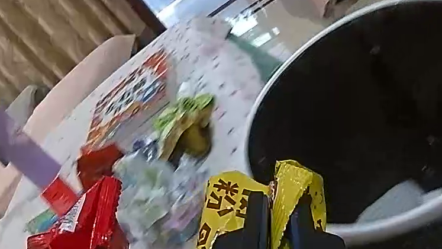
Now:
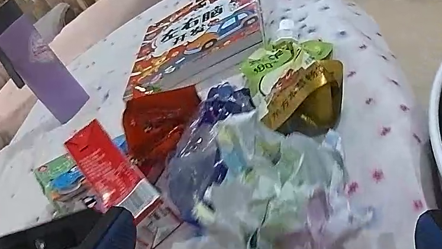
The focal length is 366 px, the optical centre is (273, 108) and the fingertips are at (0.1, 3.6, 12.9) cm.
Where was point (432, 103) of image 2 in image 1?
[246, 127]
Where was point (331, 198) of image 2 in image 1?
[172, 193]
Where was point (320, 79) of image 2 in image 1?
[188, 122]
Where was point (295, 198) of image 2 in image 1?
[156, 196]
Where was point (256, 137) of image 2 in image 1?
[138, 166]
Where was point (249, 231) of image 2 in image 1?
[141, 222]
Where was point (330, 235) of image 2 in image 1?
[176, 214]
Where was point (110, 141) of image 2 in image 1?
[71, 190]
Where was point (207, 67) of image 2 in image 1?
[136, 128]
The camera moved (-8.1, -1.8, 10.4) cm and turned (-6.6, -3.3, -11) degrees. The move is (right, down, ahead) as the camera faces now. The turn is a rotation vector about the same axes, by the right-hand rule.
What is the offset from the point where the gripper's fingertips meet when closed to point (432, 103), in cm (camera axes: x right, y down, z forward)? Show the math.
In image 1: (246, 127)
Lens distortion: significant, but it mostly cancels in the depth
Corrected for the turn = (246, 127) rotated by (6.6, 3.3, 11) degrees = (268, 82)
Disparity in x = 268 - 432 = -164 px
Pixels from centre = 268 - 273 = -5 px
Depth = (focal length × move right - pixels from centre × move ahead) / disparity = (366 × (-8.1) - (-5) × 10.4) / (-164) = (-2964.6 - (-52)) / (-164) = -2912.6 / (-164) = 17.8 cm
Right of the camera ≈ 8.2 cm
Down from the camera ≈ -0.2 cm
From the fingertips = (right, down, depth) - fingertips = (8.2, -0.2, 17.8) - (0.1, 3.6, 12.9) = (8.1, -3.8, 4.9) cm
Would closing now pinch that exact spot? no
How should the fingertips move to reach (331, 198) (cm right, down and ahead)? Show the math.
In image 1: (172, 193)
Lens distortion: small
Corrected for the turn = (172, 193) rotated by (6.6, 3.3, 11) degrees = (186, 131)
Disparity in x = 186 - 331 = -145 px
Pixels from centre = 186 - 273 = -87 px
Depth = (focal length × move right - pixels from centre × move ahead) / disparity = (366 × (-8.1) - (-87) × 10.4) / (-145) = (-2964.6 - (-904.8)) / (-145) = -2059.8 / (-145) = 14.2 cm
Right of the camera = (x - centre x) × depth / focal length = (331 - 273) × 14.2 / 366 = 2.3 cm
Down from the camera = (y - centre y) × depth / focal length = (198 - 108) × 14.2 / 366 = 3.5 cm
From the fingertips = (right, down, depth) - fingertips = (2.3, 3.5, 14.2) - (0.1, 3.6, 12.9) = (2.2, -0.1, 1.3) cm
Would closing now pinch that exact spot? maybe
